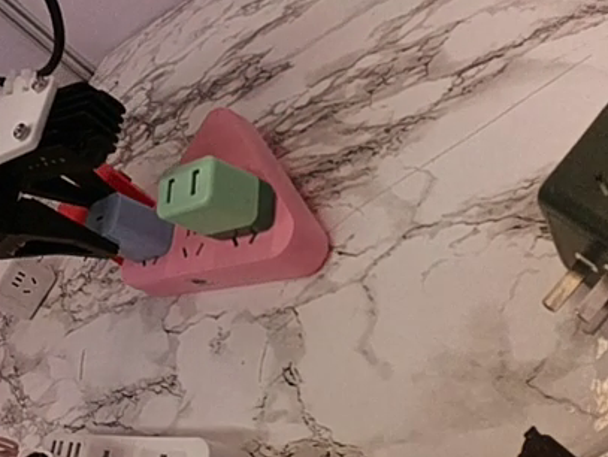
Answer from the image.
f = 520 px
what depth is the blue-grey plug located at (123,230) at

About 29cm.

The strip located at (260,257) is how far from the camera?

About 26cm.

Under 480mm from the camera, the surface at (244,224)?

Yes.

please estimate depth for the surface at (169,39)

About 68cm.

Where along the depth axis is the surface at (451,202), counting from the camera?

About 24cm.

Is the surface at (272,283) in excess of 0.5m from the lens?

No.

